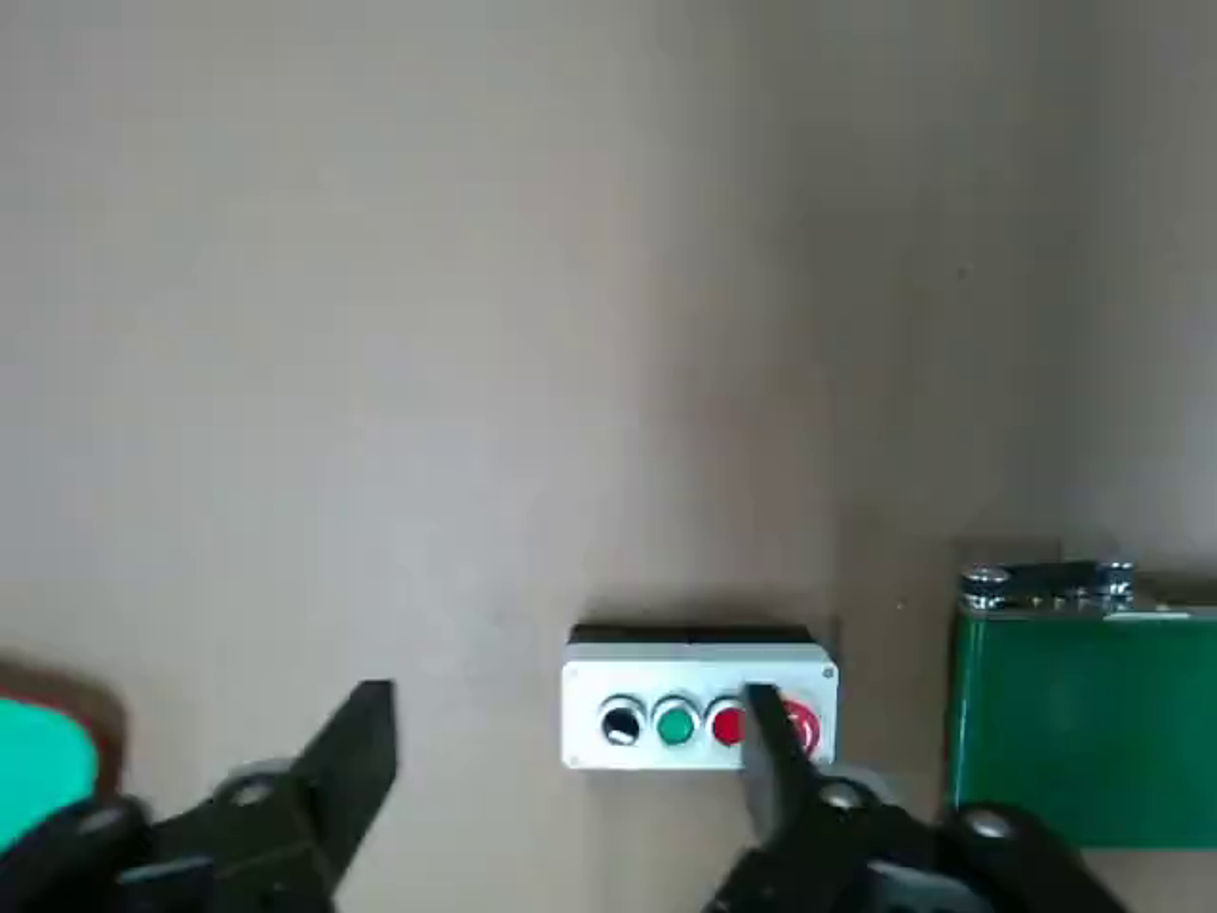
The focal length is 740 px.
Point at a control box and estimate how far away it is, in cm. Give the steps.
Position in the image: (698, 693)
Endpoints: (561, 693), (839, 693)
Apparent size = 839 - 561 = 278 px
Real size ≈ 17.2 cm
Depth = focal length · real size / apparent size = 740 · 17.2 / 278 = 45.8 cm
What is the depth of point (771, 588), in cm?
51.4
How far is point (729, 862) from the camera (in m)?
0.541
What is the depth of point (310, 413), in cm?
50.1
